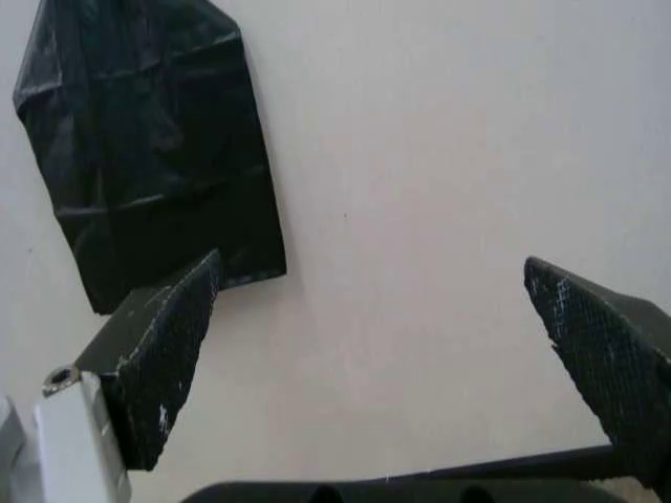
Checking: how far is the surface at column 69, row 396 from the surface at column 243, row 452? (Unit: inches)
25.6 in
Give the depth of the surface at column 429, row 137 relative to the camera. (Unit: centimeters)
45.5 cm
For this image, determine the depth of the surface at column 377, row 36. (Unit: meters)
0.422 m
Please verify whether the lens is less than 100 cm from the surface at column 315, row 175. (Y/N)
Y
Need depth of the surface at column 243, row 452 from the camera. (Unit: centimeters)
64.3 cm
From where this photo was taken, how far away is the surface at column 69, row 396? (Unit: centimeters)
6.3 cm
